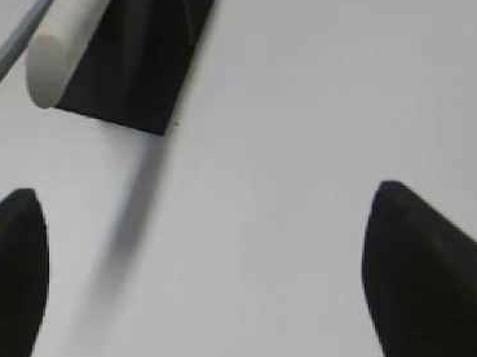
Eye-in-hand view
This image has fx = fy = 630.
Prompt: gap between jaw tips and the handle at (66,30) (centimetres)? Return JSON.
Response: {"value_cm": 16.4}

Prompt: How far is the black stand at (127,82) in front of your fingers, counting only the direction they point (centimetres)? Return JSON.
Response: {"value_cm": 26.4}

Prompt: does the gripper need to shift right to line up with the black stand at (127,82)
Return JSON.
Response: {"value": false}

